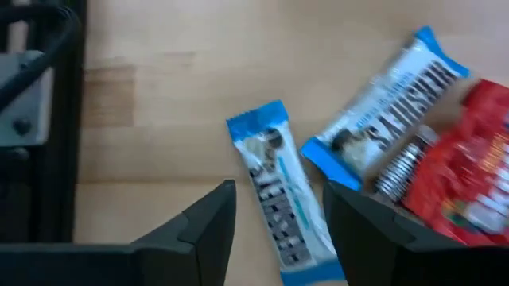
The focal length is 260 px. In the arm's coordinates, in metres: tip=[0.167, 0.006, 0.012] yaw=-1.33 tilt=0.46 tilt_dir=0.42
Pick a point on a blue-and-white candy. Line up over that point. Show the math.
Blue-and-white candy: at (266, 151)
Going straight down, the gripper lands at: (280, 188)
Offset right in the picture: about -0.006 m
Offset up in the picture: about 0.018 m
Picture right, in the arm's axes = (cos(yaw), sin(yaw)) = (cos(-1.33), sin(-1.33)) = (0.238, -0.971)
Picture up, in the arm's axes = (-sin(yaw), cos(yaw)) = (0.971, 0.238)
Move = offset right * picture right + offset up * picture up = -0.006 * (0.238, -0.971) + 0.018 * (0.971, 0.238) = (0.016, 0.010) m
Target = tip + move = (0.167, 0.006) + (0.016, 0.010) = (0.183, 0.016) m
Length of the move = sqrt(0.016^2 + 0.010^2) = 0.019 m
Already lined up (within 0.02 m)? 0.019 < 0.02, so yes
